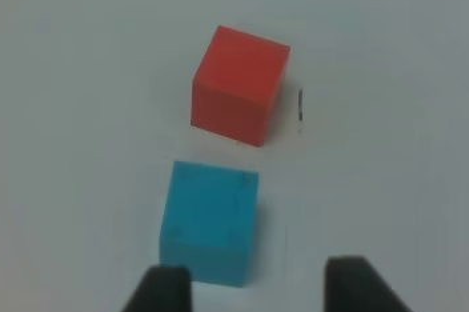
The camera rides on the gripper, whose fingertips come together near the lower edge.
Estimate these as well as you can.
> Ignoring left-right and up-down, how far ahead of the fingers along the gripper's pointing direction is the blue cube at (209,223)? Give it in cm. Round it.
about 21 cm
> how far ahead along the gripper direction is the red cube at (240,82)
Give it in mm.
about 274 mm
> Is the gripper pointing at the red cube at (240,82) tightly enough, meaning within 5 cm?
no
